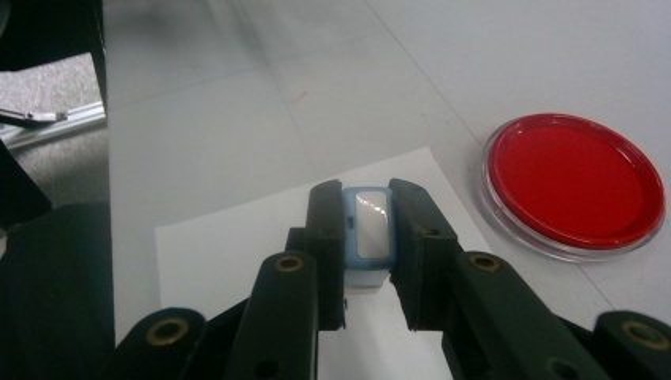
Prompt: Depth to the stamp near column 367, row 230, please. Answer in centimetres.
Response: 9.0 centimetres.

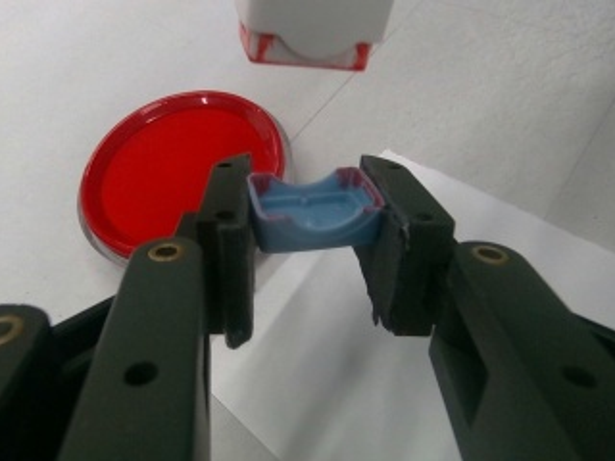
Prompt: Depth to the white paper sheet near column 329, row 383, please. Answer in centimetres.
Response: 11.7 centimetres.

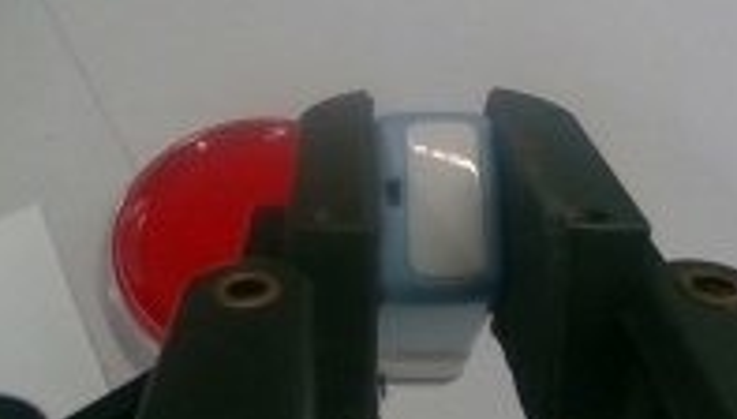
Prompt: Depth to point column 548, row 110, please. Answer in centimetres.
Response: 9.8 centimetres.

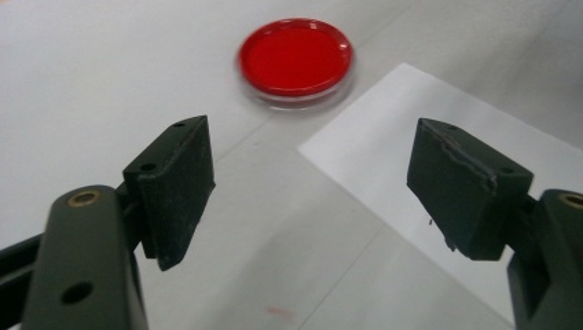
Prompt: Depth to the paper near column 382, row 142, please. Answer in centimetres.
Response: 17.0 centimetres.

